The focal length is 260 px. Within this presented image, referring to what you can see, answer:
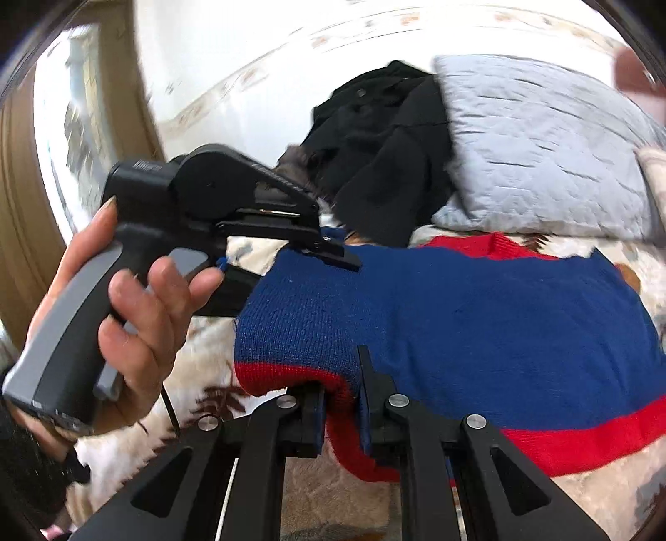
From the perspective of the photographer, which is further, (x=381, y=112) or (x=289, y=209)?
(x=381, y=112)

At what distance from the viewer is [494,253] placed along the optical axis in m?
0.273

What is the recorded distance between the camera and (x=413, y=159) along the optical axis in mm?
339

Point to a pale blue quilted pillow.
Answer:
[541, 142]

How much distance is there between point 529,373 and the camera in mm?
136

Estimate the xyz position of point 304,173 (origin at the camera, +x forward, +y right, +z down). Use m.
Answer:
(0.574, -0.080, -0.268)

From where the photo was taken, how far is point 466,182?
1.100 ft

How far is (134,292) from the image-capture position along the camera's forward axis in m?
0.075

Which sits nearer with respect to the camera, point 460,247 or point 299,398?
point 299,398

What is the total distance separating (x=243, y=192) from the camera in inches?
4.61

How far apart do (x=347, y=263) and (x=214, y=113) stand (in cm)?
101.7

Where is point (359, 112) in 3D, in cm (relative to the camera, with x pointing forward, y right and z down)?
(47.6, 5.0, -38.4)

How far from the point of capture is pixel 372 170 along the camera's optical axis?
1.224 ft

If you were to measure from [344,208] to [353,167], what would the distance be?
0.253ft

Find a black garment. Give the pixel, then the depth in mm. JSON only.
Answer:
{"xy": [383, 154], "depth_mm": 354}

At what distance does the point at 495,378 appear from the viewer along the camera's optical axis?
141 millimetres

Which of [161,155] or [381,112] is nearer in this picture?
[381,112]

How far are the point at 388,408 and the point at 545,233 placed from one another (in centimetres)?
41.0

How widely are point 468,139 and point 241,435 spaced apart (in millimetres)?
437
